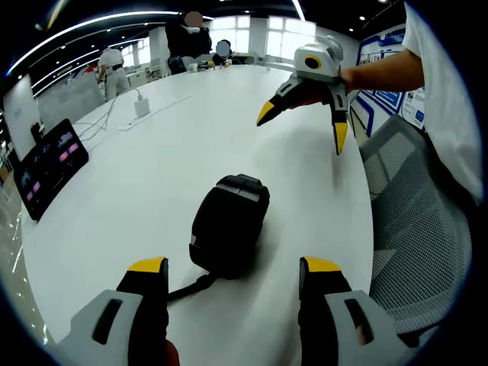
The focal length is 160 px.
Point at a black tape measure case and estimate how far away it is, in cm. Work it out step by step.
Position in the image: (227, 224)
Endpoints: (197, 215), (259, 234)
Apparent size = sqrt((259 - 197)^2 + (234 - 215)^2) = 65 px
Actual size ≈ 4.3 cm
Depth = focal length * actual size / apparent size = 160 * 4.3 / 65 = 10.6 cm
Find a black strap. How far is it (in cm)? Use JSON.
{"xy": [203, 281], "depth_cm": 13.3}
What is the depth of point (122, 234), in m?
0.16
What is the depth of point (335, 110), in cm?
19.6
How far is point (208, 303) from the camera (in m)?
0.12
